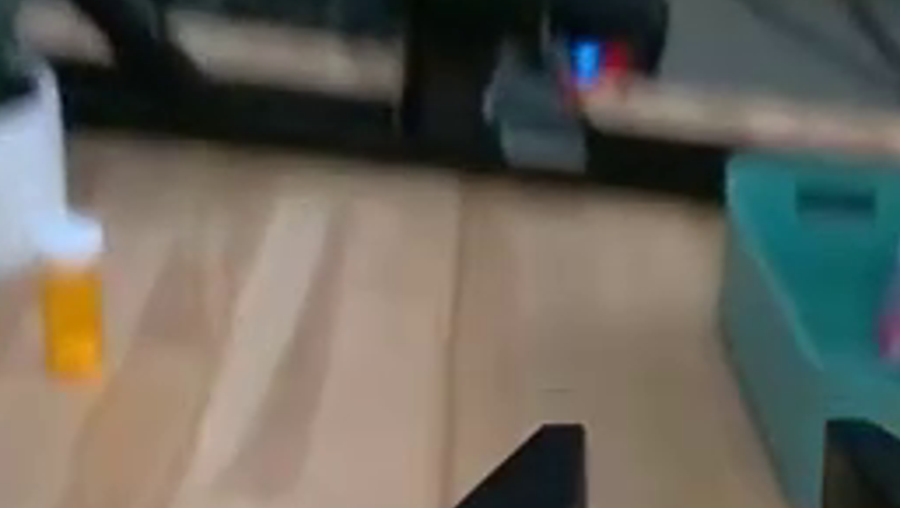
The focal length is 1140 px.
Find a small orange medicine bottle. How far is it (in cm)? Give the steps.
Location: (71, 239)
Edges: (70, 215), (70, 380)
Size in pixels = 380 − 215 = 165 px
True size ≈ 6.9 cm
Distance = focal length × true size / size in pixels = 1140 × 6.9 / 165 = 47.7 cm
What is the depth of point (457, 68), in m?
0.656
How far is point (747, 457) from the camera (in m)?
0.493
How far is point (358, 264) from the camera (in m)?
0.569
